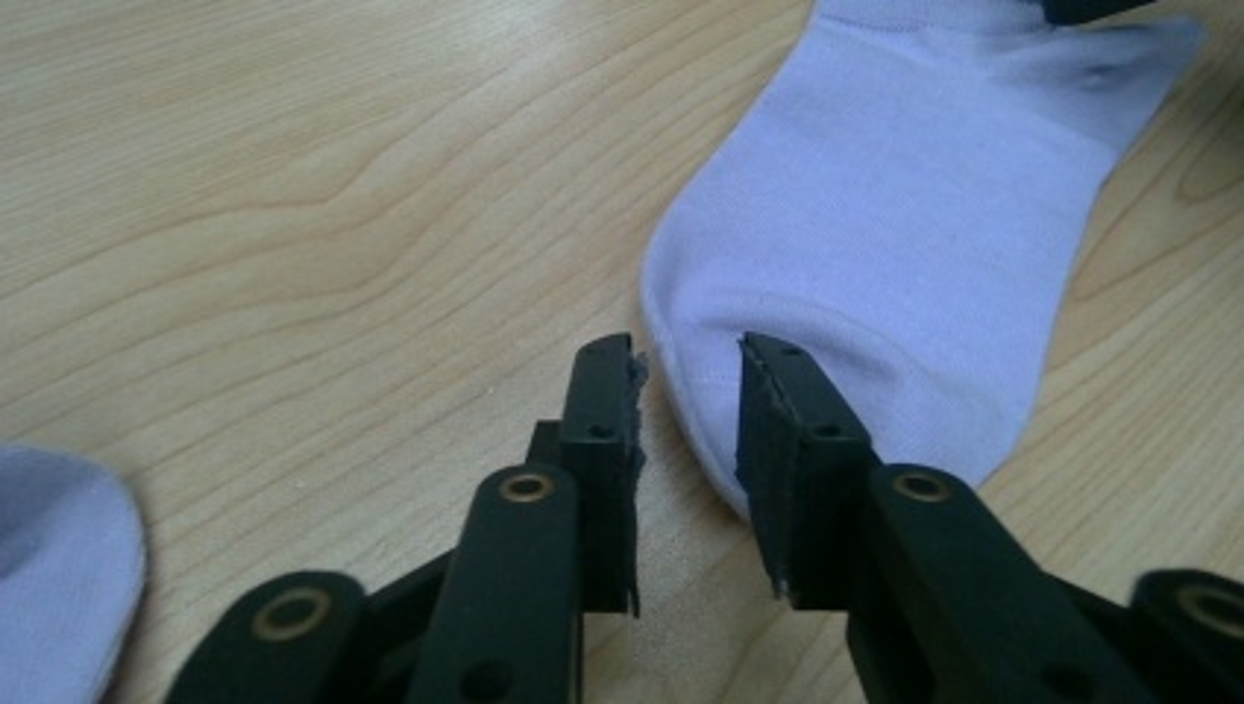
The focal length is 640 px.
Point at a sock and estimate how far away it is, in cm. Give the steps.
Position in the image: (869, 230)
Endpoints: (717, 154), (1054, 307)
Size in pixels = sqrt((1054 - 717)^2 + (307 - 154)^2) = 370 px
Physical size ≈ 8.1 cm
Distance = focal length * physical size / size in pixels = 640 * 8.1 / 370 = 14.0 cm
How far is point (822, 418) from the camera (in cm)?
7.5
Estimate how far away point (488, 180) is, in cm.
14.4
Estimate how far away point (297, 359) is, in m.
0.121
